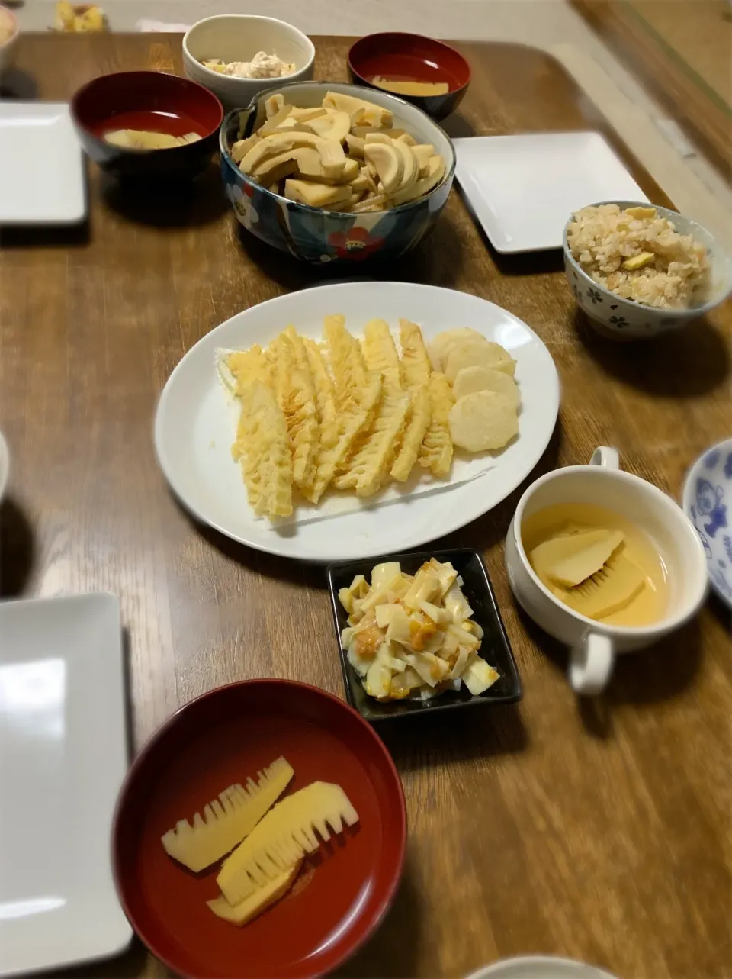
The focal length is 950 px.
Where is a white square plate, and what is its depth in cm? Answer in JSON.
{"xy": [538, 183], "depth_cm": 82.6}
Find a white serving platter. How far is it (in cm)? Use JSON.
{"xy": [366, 526], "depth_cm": 58.9}
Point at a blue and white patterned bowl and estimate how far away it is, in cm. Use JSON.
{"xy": [321, 222], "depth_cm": 67.1}
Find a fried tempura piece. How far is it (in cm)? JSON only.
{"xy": [418, 391], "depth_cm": 63.5}
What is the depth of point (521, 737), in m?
0.53
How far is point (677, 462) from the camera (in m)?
0.66
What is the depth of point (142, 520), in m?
0.59
